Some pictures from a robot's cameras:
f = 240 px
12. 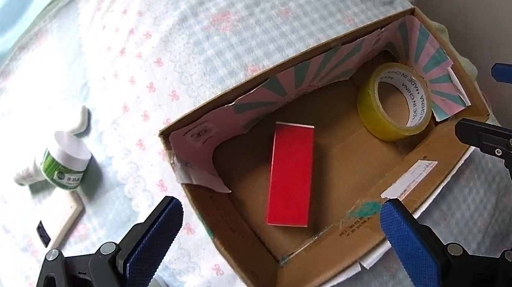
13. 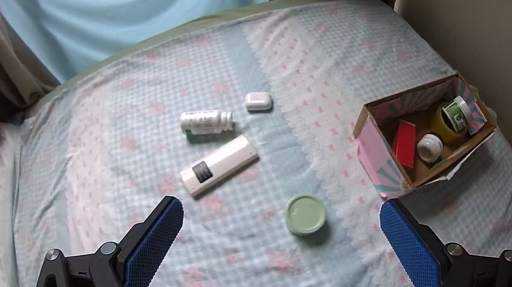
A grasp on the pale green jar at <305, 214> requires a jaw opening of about 67 mm.
